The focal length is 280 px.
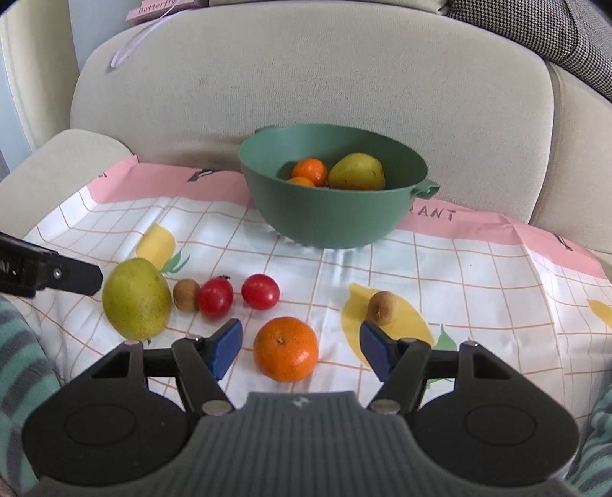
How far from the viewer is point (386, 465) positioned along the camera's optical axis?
0.04 m

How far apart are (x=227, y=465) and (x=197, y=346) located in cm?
6.1

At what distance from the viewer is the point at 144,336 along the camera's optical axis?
7.89 inches

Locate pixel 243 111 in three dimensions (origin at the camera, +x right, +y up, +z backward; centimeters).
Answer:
(-9.2, 21.8, -38.2)

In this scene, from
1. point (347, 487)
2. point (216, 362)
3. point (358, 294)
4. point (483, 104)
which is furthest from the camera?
point (483, 104)

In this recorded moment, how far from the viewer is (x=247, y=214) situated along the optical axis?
32.6 cm

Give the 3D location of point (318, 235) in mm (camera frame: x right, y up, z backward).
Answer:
(12, 19, -249)

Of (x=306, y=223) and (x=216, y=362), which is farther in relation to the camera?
(x=306, y=223)

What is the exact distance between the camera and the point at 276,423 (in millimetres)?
49

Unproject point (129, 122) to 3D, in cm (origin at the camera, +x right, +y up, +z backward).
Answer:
(-33.4, 25.7, -42.7)

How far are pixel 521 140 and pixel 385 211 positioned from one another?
12.20 inches

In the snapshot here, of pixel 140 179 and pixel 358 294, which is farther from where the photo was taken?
pixel 140 179

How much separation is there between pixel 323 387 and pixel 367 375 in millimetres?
34

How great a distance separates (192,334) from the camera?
222mm

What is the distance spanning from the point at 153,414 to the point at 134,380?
1.6 cm

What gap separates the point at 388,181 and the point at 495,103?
221 millimetres

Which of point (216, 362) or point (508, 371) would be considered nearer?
point (508, 371)

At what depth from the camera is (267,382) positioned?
198 millimetres

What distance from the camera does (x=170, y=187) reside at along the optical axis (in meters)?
0.37

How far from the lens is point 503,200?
366 mm

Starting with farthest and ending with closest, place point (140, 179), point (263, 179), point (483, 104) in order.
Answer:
point (140, 179) → point (483, 104) → point (263, 179)

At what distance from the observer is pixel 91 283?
133 millimetres

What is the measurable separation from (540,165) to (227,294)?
0.48 meters
